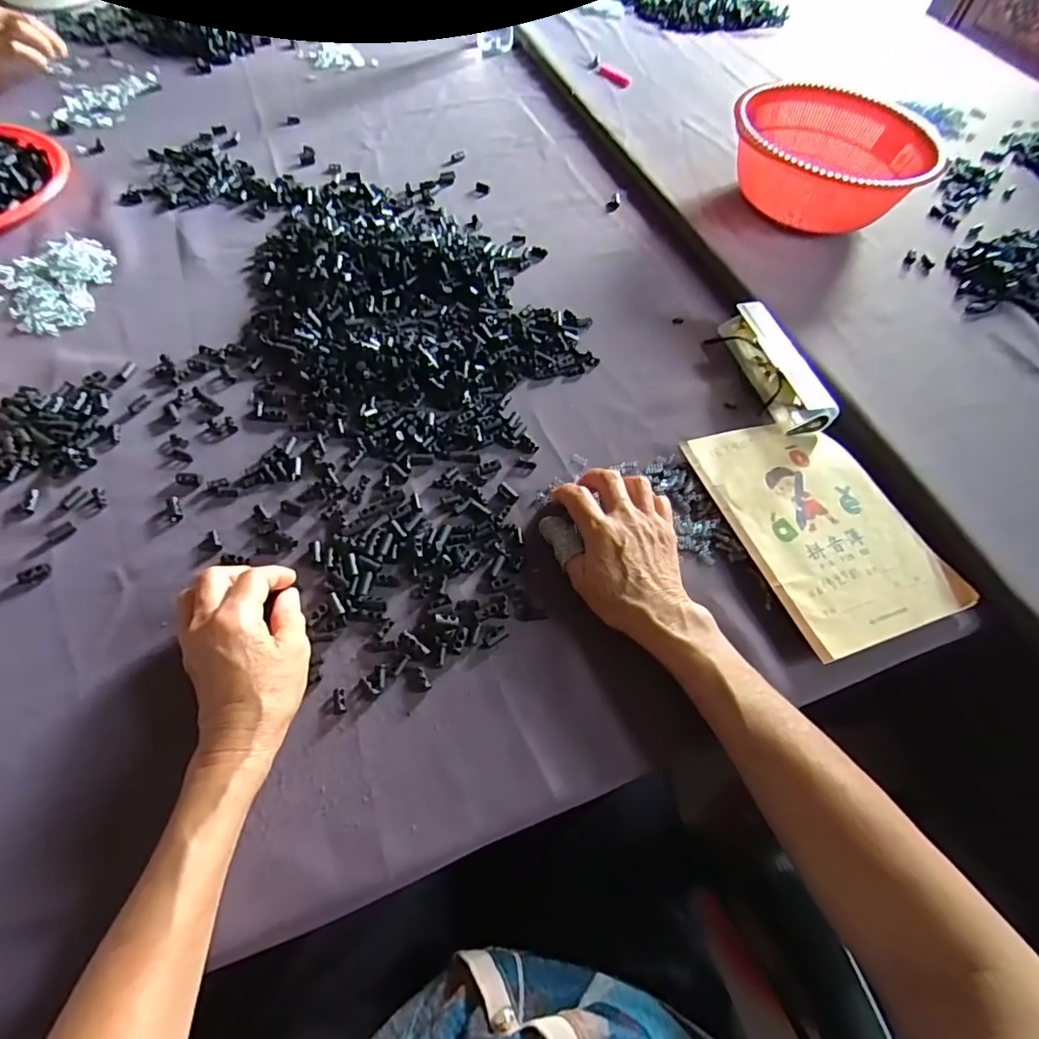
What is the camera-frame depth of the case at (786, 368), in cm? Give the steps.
Opposite edges: (736, 306), (826, 429)
Actual span across the view ≈ 14.6 cm
Span in pixels = √((826 - 736)² + (429 - 306)²) = 152 px
Focal length ≈ 550 px
Depth = focal length · actual span / span in pixels = 550 · 14.6 / 152 = 52.8 cm
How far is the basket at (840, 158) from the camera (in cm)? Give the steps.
Opposite edges: (736, 158), (946, 158)
Actual span across the view ≈ 25.4 cm
Span in pixels = 946 - 736 = 210 px
Depth = focal length · actual span / span in pixels = 550 · 25.4 / 210 = 66.5 cm
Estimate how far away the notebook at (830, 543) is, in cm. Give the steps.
Opposite edges: (756, 426), (898, 636)
Actual span across the view ≈ 20.7 cm
Span in pixels = √((898 - 756)² + (636 - 426)²) = 254 px
Depth = focal length · actual span / span in pixels = 550 · 20.7 / 254 = 44.8 cm
